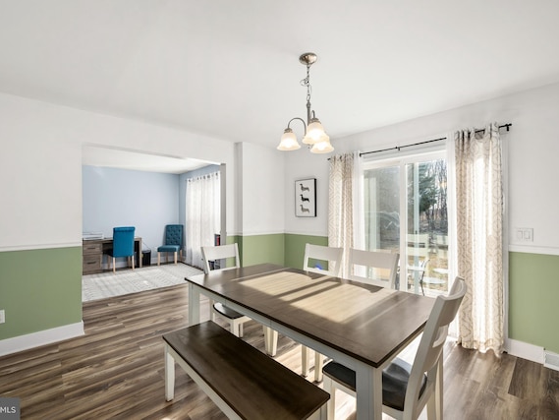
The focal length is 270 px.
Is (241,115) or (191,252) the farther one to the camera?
(191,252)

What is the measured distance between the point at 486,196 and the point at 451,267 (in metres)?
0.82

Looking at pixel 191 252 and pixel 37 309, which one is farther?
pixel 191 252

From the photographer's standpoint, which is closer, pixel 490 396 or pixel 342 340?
pixel 342 340

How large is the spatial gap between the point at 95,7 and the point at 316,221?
3562mm

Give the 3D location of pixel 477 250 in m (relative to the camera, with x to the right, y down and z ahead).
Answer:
(1.95, 0.40, 2.73)

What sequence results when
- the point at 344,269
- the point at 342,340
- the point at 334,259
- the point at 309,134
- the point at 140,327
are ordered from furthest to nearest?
1. the point at 344,269
2. the point at 140,327
3. the point at 334,259
4. the point at 309,134
5. the point at 342,340

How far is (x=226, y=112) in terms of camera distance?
9.78 ft

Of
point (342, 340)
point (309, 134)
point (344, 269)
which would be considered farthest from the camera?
point (344, 269)

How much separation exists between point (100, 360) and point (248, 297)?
1731mm

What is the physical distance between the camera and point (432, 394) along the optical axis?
59.1 inches

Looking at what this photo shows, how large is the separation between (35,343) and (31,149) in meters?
1.93

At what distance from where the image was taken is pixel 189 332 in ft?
6.10

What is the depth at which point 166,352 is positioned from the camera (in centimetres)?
178

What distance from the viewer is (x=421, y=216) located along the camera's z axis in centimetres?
323

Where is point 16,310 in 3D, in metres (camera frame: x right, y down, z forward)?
(-2.53, 0.96, 2.43)

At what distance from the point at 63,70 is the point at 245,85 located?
1447 mm

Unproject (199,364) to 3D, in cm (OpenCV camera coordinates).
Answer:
(-45, 87, 148)

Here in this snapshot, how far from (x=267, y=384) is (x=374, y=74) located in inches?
91.3

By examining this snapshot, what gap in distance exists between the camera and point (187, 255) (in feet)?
22.4

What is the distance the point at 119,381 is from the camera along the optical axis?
202 centimetres

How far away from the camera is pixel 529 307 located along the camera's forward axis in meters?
2.54

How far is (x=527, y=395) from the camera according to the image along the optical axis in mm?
2012
